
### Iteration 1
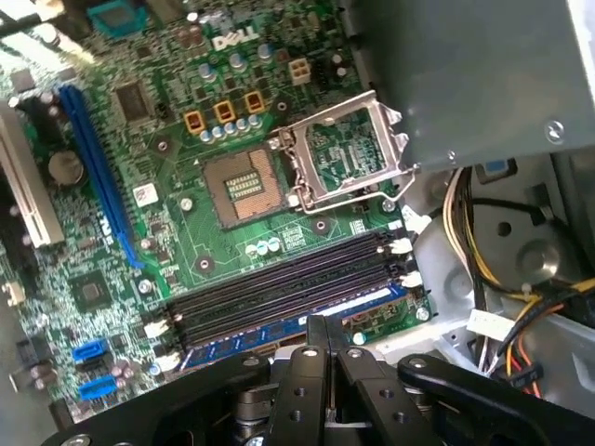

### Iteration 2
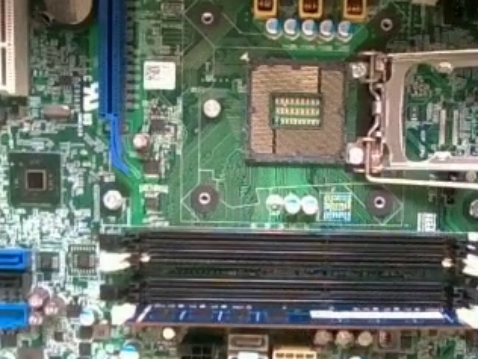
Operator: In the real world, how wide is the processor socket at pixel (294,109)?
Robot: ~4.1 cm
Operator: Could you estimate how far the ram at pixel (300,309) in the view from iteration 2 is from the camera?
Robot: ~24.9 cm
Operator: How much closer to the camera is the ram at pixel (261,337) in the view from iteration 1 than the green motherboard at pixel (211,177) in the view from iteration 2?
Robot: 5.1 cm
